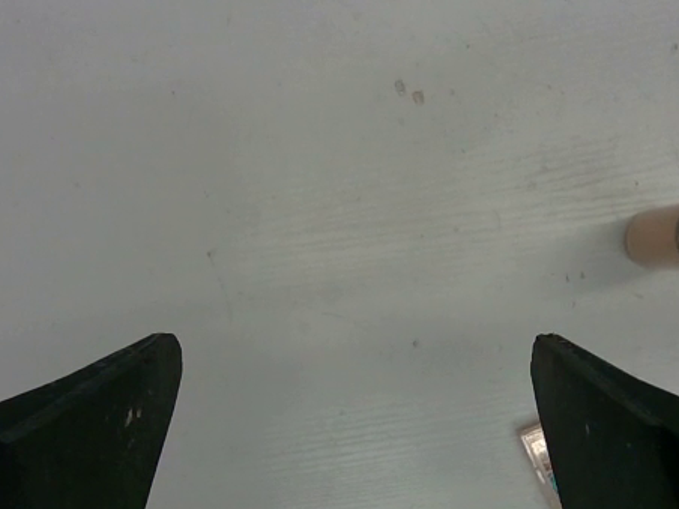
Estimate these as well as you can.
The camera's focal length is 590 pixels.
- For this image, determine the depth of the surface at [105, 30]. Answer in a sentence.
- From where the picture was taken, the surface at [105, 30] is about 34.5cm away.
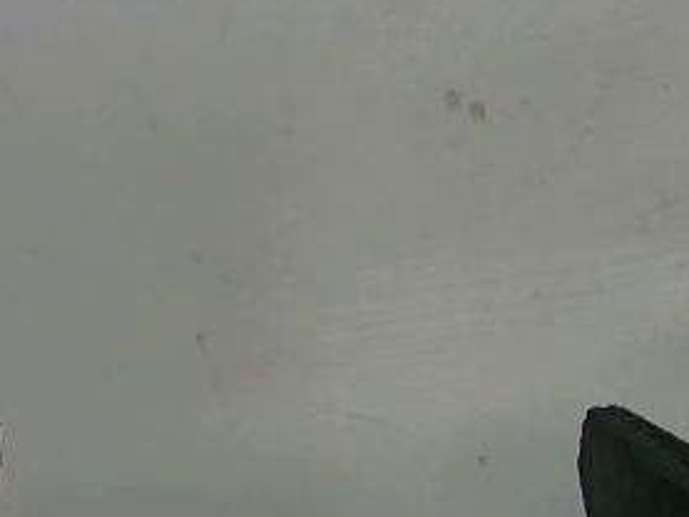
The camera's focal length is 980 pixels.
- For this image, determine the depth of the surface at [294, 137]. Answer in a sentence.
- From where the picture was taken, the surface at [294, 137] is about 39.5cm away.
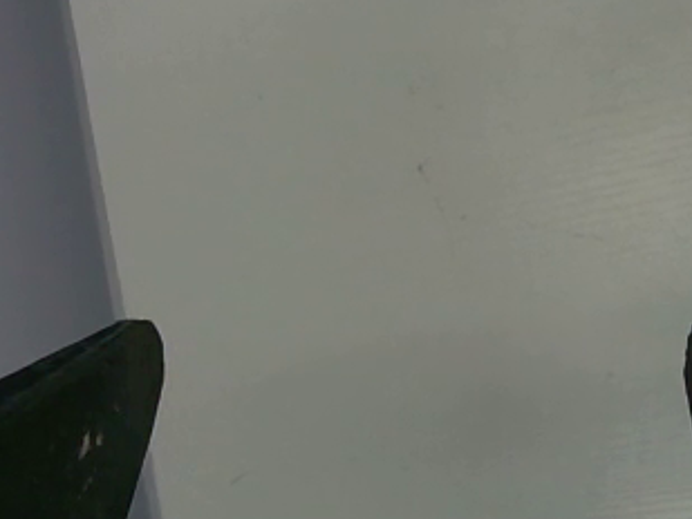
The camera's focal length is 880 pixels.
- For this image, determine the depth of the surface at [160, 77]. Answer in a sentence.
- From where the picture was taken, the surface at [160, 77] is about 43.7cm away.
